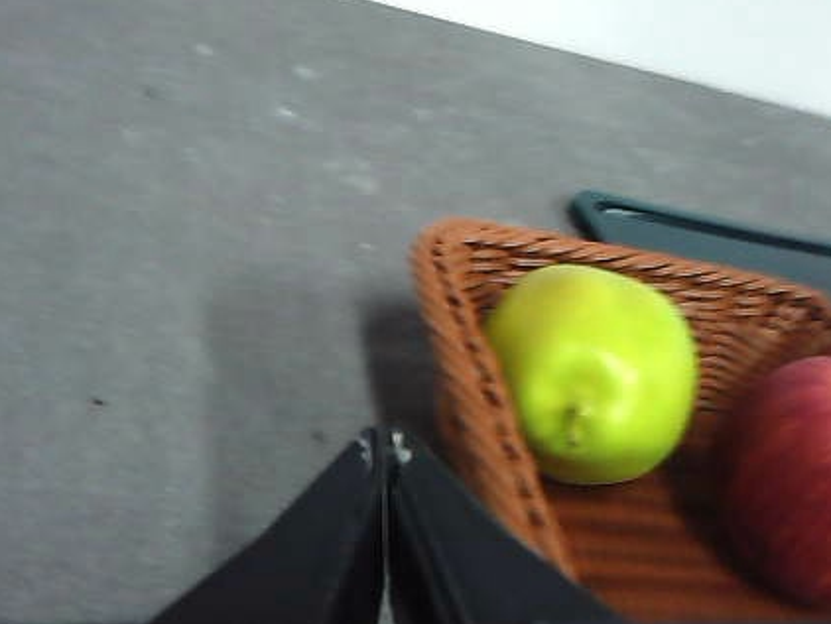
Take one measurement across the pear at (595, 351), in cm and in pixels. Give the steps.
Real size ≈ 7.0 cm
Endpoints: (563, 263), (640, 474)
Apparent size = √((640 - 563)² + (474 - 263)²) = 225 px
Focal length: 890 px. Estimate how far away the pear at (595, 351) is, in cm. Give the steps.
Depth = focal length × real size / apparent size = 890 × 7.0 / 225 = 27.7 cm
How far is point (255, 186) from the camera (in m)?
0.433
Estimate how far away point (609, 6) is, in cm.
80.5
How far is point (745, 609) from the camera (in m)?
0.286
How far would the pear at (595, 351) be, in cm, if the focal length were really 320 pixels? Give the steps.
Depth = focal length × real size / apparent size = 320 × 7.0 / 225 = 10.0 cm
